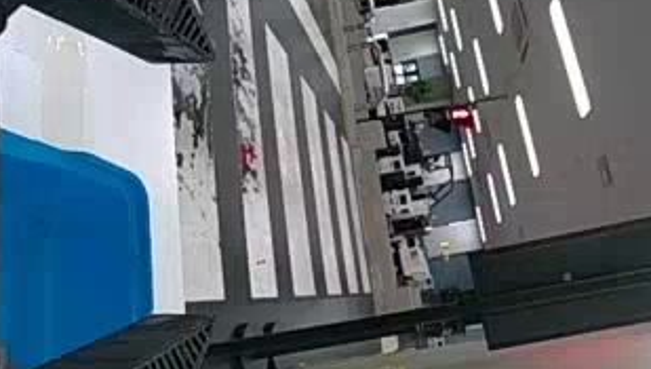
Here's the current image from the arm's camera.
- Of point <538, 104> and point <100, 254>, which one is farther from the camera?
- Point <538, 104>.
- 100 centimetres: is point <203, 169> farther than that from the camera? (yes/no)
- Yes.
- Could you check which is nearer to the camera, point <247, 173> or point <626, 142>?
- Point <247, 173>.
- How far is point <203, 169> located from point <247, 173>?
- 55 centimetres.
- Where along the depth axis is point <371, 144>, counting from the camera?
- 725 centimetres.
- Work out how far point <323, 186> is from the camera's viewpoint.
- 480 centimetres.
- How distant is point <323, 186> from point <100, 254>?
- 441 centimetres.
